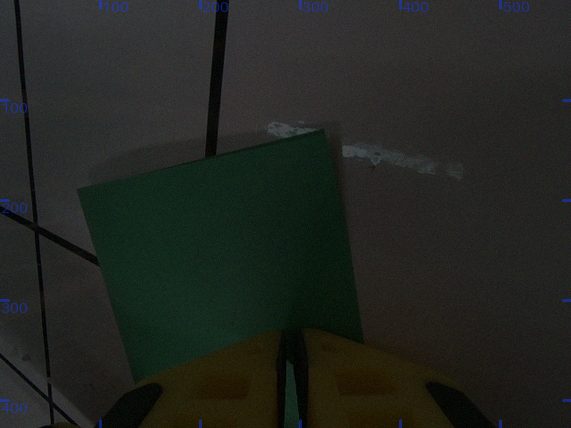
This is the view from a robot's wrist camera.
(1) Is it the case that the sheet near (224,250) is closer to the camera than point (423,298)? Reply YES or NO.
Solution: NO
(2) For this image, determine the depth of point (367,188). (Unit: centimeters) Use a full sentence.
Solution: Measured from the camera, point (367,188) is 7.6 cm away.
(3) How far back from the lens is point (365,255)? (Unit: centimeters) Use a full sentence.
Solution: The range from the camera to point (365,255) is 8.0 cm.
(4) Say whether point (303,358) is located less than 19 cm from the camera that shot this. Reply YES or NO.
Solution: YES
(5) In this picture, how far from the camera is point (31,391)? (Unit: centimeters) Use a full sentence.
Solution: Looking through the camera, point (31,391) is about 19.9 cm away.
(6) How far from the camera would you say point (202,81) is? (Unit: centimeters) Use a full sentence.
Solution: The image puts point (202,81) at a depth of 9.3 cm.
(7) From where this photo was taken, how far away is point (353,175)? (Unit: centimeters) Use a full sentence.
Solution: The distance between the lens and point (353,175) is 7.7 cm.
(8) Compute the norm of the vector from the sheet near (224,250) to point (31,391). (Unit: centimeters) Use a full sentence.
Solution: The straight-line distance between the sheet near (224,250) and point (31,391) is 18.8 cm.
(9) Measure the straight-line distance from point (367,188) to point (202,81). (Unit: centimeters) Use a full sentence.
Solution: Point (202,81) lies at a distance from point (367,188) of about 5.2 cm.
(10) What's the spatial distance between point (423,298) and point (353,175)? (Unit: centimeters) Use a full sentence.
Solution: The vector from point (423,298) to point (353,175) has a length of 3.1 cm.
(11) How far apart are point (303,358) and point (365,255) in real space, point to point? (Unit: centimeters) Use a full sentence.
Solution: Between point (303,358) and point (365,255), the distance is 2.6 cm.
